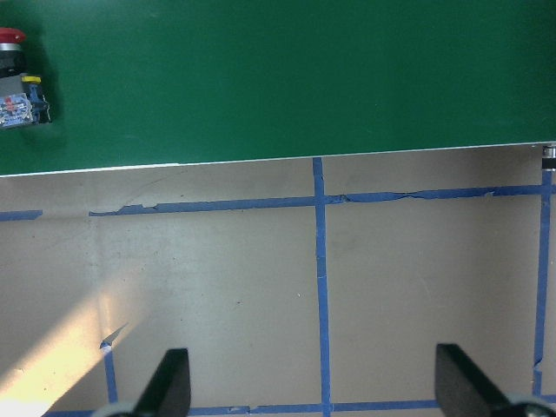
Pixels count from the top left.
<question>Lateral shift needed to align the end effector with the red cap?</question>
<answer>231 mm to the left.</answer>
<question>How much higher or lower than the tool line is the red cap, as seen by the wrist camera?</question>
<answer>179 mm up.</answer>
